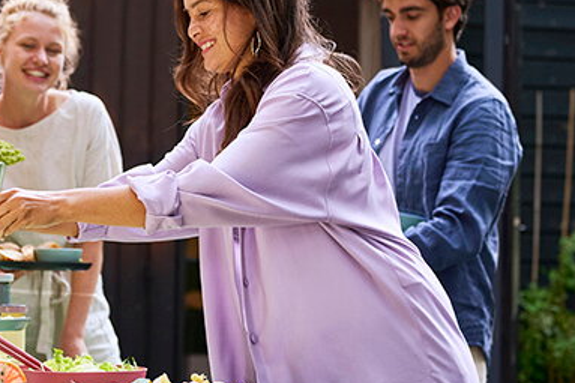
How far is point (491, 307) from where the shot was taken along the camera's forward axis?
12.1 feet

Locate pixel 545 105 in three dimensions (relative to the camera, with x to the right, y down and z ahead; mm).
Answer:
(1202, -400, 6978)

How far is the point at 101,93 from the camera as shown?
6370 mm

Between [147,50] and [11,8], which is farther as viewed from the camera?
[147,50]

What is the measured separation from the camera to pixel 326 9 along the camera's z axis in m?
10.3

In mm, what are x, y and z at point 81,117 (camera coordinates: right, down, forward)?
(-538, -192, 3864)

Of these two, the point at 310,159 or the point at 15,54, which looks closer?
the point at 310,159

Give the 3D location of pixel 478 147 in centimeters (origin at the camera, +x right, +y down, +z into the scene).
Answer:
(45, -10, 352)

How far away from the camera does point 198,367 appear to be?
8.92 metres

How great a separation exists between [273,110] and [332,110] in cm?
9

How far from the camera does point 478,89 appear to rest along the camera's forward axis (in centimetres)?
359

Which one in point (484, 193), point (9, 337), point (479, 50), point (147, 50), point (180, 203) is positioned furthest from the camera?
point (147, 50)

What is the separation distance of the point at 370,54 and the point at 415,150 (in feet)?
11.5

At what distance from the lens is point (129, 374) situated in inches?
97.0

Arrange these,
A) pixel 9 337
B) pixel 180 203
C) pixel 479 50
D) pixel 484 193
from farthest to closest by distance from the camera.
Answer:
pixel 479 50, pixel 484 193, pixel 9 337, pixel 180 203

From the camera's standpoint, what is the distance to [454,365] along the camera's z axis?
90.0 inches

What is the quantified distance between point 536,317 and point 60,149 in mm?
3049

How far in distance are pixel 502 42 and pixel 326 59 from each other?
299 cm

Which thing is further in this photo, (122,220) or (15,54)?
(15,54)

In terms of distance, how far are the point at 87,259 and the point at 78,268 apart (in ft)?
2.35

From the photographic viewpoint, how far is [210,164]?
218 centimetres

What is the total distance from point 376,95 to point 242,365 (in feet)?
5.64

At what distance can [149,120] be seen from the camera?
6.41 m
